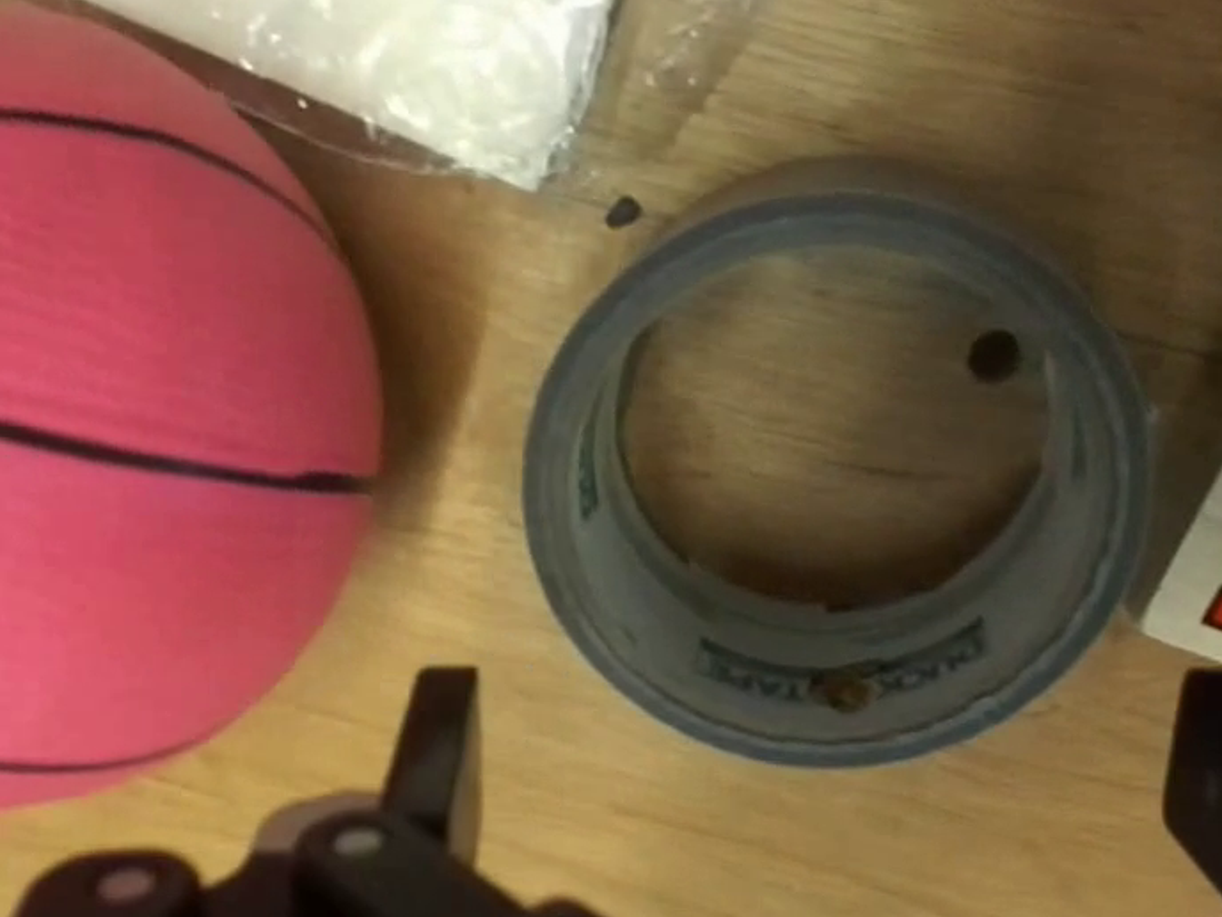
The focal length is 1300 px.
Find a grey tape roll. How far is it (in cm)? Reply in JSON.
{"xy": [803, 683], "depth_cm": 22.2}
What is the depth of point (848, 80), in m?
0.215
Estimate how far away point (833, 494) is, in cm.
24.2
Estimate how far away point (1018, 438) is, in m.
0.231
